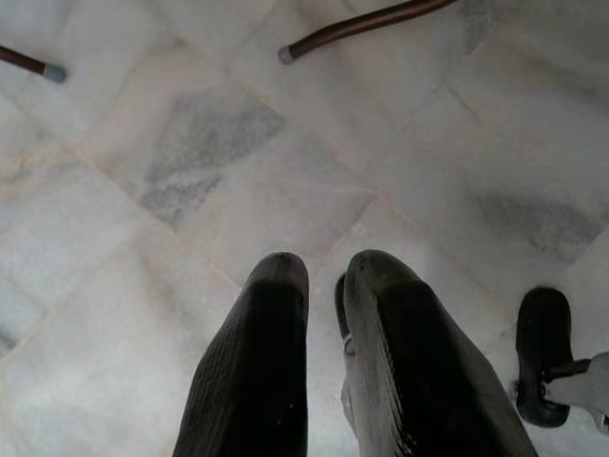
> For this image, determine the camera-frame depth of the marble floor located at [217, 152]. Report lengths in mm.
The marble floor located at [217, 152] is at a depth of 688 millimeters.
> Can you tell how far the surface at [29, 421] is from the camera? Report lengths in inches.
Along the camera's viewing axis, the surface at [29, 421] is 27 inches out.
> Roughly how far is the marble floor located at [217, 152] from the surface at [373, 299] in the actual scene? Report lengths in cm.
In the real scene, the marble floor located at [217, 152] and the surface at [373, 299] are separated by 65 centimeters, point to point.
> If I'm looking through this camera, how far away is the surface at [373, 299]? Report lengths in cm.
Measured from the camera, the surface at [373, 299] is 7 centimeters away.
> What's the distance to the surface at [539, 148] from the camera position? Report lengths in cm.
Seen from the camera, the surface at [539, 148] lies at a depth of 66 centimeters.
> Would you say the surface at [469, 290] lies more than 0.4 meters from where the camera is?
Yes
